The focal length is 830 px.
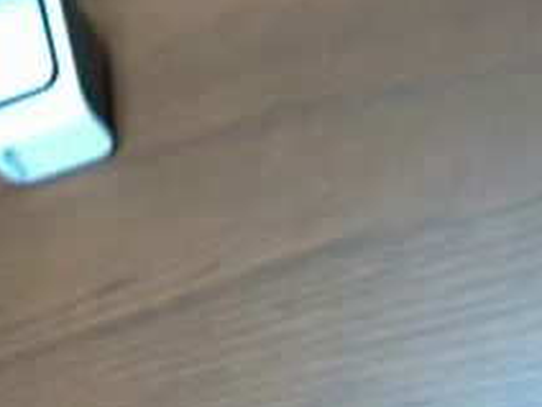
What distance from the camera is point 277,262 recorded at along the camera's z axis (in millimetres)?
507

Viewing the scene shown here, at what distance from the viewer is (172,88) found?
0.59 m

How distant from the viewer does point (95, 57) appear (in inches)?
23.37

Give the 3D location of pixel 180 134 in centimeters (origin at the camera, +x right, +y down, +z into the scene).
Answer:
(-6.3, -4.8, 57.0)

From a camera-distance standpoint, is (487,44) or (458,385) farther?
(487,44)

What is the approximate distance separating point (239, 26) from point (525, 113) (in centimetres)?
20.9

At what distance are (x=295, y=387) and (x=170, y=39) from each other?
0.28 meters

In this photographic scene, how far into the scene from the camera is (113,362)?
0.52 m

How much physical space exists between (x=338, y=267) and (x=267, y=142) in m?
0.10

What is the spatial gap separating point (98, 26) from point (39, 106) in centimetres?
12.3

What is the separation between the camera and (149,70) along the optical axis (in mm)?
603

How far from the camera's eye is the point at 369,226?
0.50 meters

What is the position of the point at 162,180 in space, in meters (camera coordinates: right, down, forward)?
(-0.074, -0.016, 0.560)

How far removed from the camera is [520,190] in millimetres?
472

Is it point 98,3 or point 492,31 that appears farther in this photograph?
point 98,3

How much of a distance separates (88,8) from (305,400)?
36.2 centimetres

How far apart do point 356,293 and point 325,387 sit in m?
0.06

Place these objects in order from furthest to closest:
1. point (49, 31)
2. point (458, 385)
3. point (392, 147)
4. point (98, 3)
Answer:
1. point (98, 3)
2. point (49, 31)
3. point (392, 147)
4. point (458, 385)

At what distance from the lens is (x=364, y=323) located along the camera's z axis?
0.47m

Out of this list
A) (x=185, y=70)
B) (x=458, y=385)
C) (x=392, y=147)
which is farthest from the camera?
(x=185, y=70)

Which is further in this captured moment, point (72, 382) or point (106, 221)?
point (106, 221)

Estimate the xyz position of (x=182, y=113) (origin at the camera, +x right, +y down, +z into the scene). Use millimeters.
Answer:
(-62, -62, 577)

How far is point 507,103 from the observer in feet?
1.62
